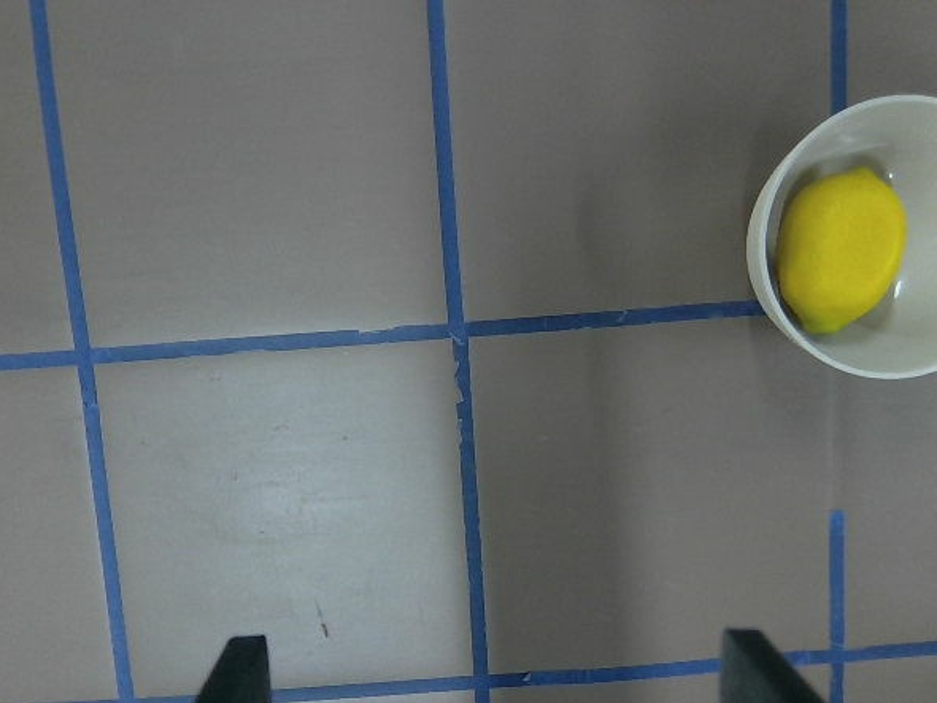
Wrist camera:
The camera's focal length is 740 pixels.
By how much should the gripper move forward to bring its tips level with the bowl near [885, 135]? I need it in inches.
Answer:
approximately 11.1 inches
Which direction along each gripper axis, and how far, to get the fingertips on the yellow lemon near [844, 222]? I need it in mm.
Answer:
right 212 millimeters, up 118 millimeters, forward 261 millimeters
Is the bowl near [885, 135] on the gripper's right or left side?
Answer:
right
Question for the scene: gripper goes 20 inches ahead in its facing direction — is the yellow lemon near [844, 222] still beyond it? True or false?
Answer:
false
